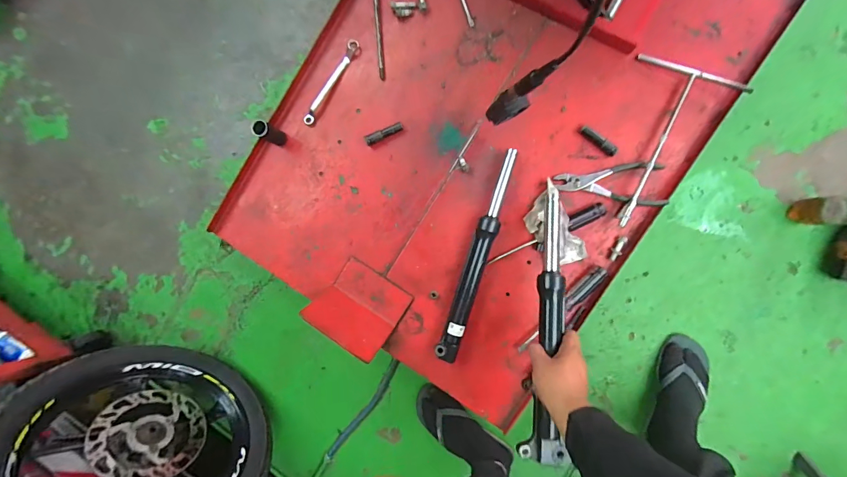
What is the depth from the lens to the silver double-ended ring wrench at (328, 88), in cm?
75.4
